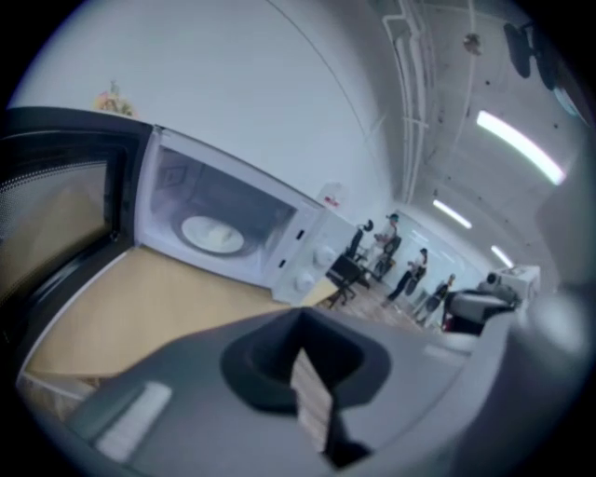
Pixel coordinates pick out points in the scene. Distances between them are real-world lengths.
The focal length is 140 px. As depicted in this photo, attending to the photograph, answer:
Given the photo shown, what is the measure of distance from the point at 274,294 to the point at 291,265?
0.09m

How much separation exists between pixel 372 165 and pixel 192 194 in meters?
2.67

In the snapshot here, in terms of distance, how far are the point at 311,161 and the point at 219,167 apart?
131.7 cm

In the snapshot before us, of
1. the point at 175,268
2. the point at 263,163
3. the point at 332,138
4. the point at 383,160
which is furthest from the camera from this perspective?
the point at 383,160

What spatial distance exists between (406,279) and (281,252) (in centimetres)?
434.3

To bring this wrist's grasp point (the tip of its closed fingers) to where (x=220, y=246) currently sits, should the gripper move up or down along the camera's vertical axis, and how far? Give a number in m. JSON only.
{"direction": "up", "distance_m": 0.034}

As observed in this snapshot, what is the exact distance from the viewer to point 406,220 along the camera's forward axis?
13.271 feet

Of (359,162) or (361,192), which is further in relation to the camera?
(361,192)

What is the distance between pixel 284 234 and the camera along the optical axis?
27.5 centimetres

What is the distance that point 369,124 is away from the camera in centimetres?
150.1

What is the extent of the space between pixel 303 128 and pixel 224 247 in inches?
47.86

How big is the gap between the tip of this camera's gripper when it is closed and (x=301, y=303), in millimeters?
265

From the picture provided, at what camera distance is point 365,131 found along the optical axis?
1550 millimetres

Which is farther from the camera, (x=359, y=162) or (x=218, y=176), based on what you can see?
(x=359, y=162)

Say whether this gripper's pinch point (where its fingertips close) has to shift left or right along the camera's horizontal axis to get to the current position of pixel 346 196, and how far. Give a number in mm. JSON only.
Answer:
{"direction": "right", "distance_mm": 589}

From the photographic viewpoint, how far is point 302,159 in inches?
48.08

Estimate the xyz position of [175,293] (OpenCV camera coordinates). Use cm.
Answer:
(-22.2, 10.0, 19.2)

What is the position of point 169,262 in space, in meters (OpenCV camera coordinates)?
(-0.275, 0.052, 0.232)

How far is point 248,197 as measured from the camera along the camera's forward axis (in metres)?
0.44

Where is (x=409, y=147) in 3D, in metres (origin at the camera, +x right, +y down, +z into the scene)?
(1.963, -1.630, 1.892)

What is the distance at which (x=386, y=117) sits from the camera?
1.63 metres

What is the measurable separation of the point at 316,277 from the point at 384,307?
3248 millimetres

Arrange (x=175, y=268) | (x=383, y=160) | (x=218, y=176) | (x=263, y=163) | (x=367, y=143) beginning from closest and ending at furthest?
1. (x=175, y=268)
2. (x=218, y=176)
3. (x=263, y=163)
4. (x=367, y=143)
5. (x=383, y=160)

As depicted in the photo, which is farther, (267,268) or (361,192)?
(361,192)

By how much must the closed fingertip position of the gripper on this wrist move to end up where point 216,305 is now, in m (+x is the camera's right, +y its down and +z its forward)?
(-0.166, 0.073, 0.117)

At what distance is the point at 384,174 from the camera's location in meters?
2.71

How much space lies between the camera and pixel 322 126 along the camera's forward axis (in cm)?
112.1
